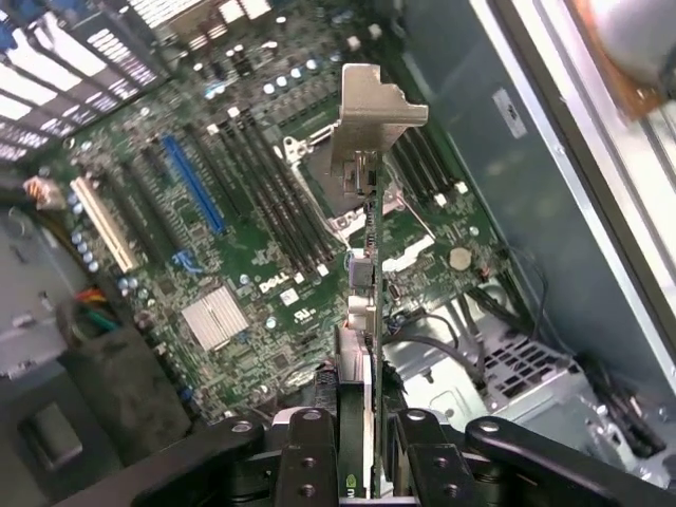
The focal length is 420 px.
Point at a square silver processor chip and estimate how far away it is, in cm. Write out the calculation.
Pixel: (214, 319)
Edge pixels: (194, 333), (238, 306)
Size in pixels = sqrt((238 - 194)^2 + (333 - 306)^2) = 52 px
Physical size: about 4.4 cm
Depth = focal length * physical size / size in pixels = 420 * 4.4 / 52 = 35.5 cm
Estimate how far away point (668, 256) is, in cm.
39.6
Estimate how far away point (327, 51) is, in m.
0.352
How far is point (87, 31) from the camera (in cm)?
25.0
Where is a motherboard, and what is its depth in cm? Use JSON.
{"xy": [205, 200], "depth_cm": 34.5}
